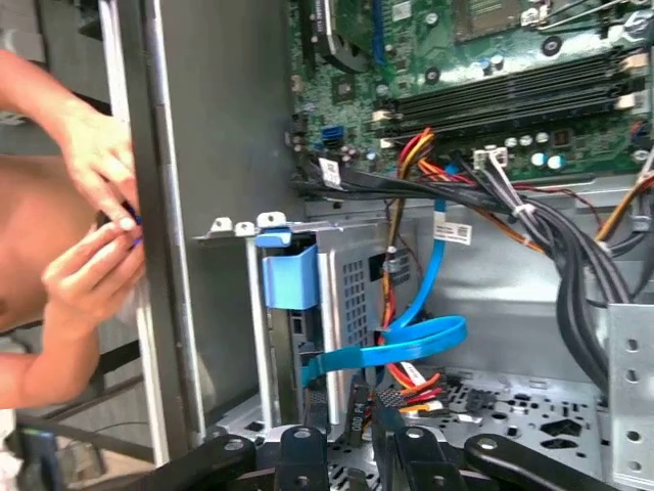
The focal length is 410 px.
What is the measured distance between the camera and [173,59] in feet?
0.724

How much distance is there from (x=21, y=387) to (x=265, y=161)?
1.942ft

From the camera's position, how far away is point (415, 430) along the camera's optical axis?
11.4 centimetres

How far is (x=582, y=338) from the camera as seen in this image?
16.4 centimetres

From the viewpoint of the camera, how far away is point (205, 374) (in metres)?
0.235

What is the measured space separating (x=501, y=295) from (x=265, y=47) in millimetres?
261

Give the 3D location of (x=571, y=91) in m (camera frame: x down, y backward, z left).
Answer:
(-0.095, -0.241, -0.148)

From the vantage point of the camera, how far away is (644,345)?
12.4cm

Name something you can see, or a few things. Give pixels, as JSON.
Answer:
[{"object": "smooth light-blue cable", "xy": [419, 338]}]

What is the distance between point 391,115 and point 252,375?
0.693ft

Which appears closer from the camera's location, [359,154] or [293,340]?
[293,340]

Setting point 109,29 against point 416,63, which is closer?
point 416,63

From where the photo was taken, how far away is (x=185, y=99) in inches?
9.03

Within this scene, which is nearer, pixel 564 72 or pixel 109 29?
pixel 564 72

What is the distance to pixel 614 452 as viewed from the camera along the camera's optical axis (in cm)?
13.2

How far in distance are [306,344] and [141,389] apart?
2047mm

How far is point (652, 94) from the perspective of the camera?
22.3cm

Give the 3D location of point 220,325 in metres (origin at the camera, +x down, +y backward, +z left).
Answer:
(0.047, -0.252, 0.065)
